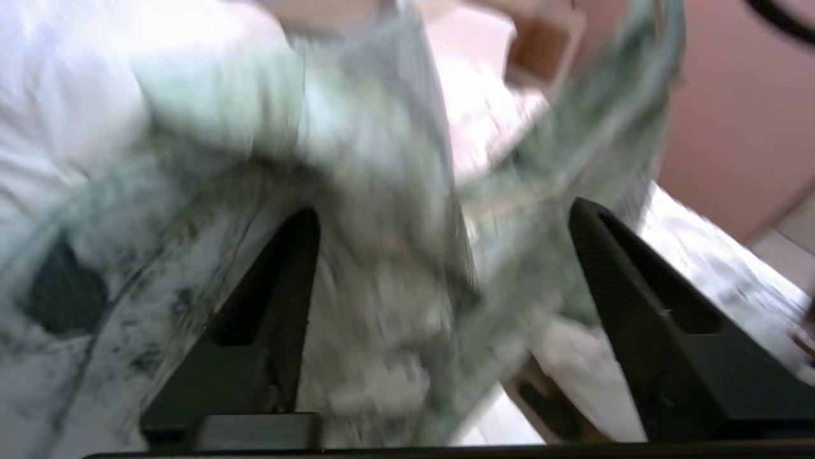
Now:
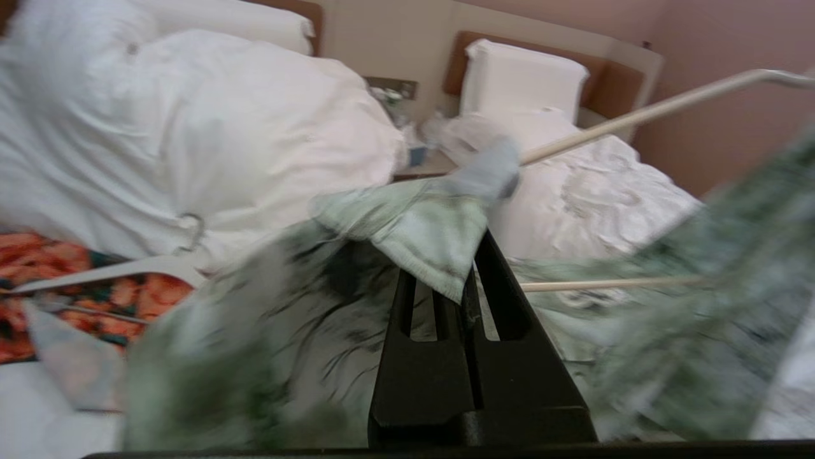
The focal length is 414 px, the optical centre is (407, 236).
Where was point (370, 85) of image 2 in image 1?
[293, 33]
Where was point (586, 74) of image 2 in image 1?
[514, 30]
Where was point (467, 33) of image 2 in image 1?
out of view
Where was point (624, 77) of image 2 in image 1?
[551, 35]
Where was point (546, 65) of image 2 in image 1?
[475, 20]
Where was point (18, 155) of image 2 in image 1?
out of view
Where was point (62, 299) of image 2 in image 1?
out of view
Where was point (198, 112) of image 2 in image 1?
[73, 49]
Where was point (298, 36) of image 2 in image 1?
out of view
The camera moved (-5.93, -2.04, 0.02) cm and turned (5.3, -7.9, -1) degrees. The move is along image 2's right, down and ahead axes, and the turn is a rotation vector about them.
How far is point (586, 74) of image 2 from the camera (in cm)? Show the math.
In image 1: (514, 30)
Lens distortion: small
With the camera's turn undone = (514, 30) rotated by (-5.3, 7.9, 1) degrees = (575, 70)
Shift in x = 575 - 586 = -11 px
Pixels from centre = 575 - 407 = 168 px
Depth = (focal length · move right - pixels from centre · move ahead) / shift = (414 · (-5.93) - 168 · 0.02) / (-11) = (-2455.02 - 3.36) / (-11) = -2458.38 / (-11) = 223.5 cm
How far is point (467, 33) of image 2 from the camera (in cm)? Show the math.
In image 1: out of view, so can't triangulate
Estimated depth ≈ 197.0 cm
